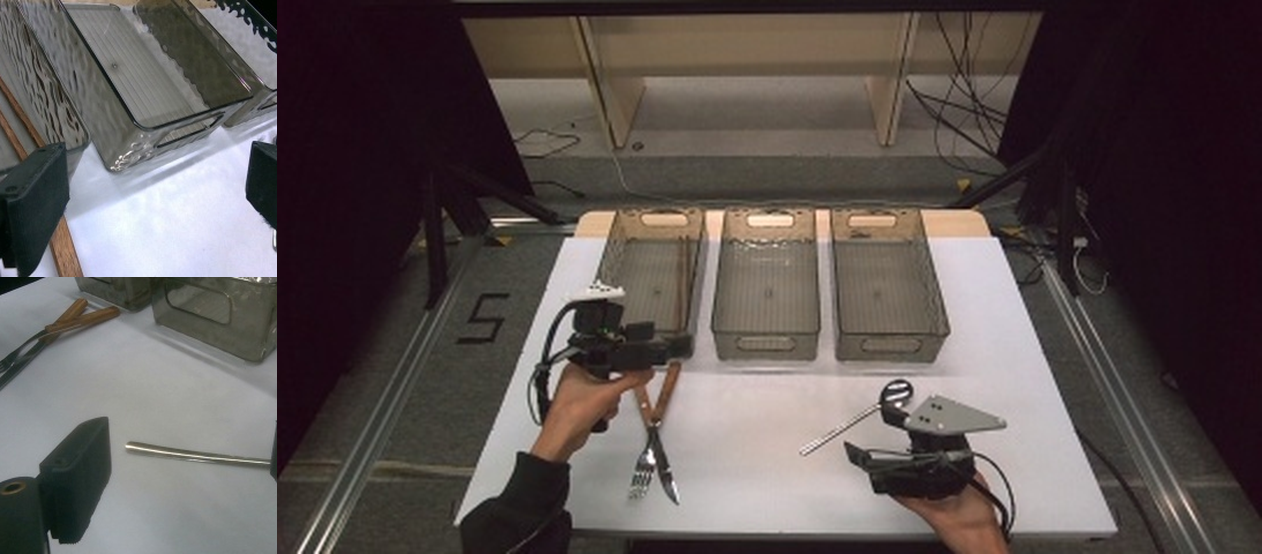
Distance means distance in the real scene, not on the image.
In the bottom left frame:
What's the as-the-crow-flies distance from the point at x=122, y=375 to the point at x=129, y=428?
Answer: 71 mm
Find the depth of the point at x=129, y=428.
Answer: 213 mm
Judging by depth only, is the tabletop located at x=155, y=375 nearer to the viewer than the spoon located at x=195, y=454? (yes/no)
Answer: No
